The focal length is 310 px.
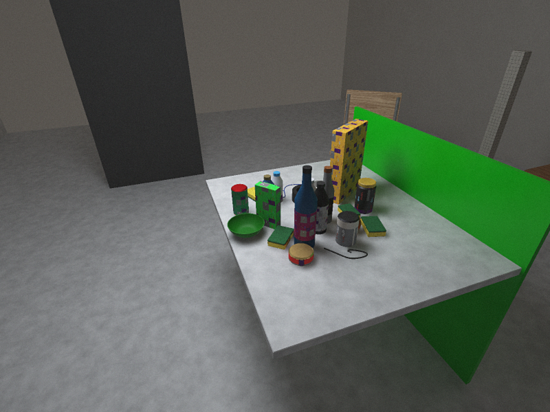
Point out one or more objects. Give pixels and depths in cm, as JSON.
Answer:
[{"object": "sponge", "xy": [372, 226], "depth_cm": 117.4}, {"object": "can", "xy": [346, 229], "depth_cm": 107.1}, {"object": "box", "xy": [347, 157], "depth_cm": 128.9}]

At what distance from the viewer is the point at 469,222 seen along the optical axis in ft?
3.796

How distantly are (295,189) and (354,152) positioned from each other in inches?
11.75

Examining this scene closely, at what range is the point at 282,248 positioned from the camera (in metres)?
1.102

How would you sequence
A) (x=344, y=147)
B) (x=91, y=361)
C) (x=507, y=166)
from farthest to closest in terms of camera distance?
(x=91, y=361)
(x=344, y=147)
(x=507, y=166)

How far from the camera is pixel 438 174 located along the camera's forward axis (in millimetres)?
1254

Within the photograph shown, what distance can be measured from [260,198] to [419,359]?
1046 millimetres

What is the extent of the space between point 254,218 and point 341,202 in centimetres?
40.9

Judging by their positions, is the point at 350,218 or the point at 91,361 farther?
the point at 91,361

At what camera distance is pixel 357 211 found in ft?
4.156

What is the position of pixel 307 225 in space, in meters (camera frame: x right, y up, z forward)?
(0.109, -0.066, 1.049)

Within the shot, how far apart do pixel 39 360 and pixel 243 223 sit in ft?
3.889

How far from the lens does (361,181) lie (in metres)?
1.254

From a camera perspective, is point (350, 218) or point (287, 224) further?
point (287, 224)

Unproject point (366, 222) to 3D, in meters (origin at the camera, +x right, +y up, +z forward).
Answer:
(0.352, -0.062, 1.198)

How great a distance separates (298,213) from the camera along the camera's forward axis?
103.7 centimetres

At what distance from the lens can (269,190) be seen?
113.7 centimetres

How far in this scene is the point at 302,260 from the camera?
1014 millimetres
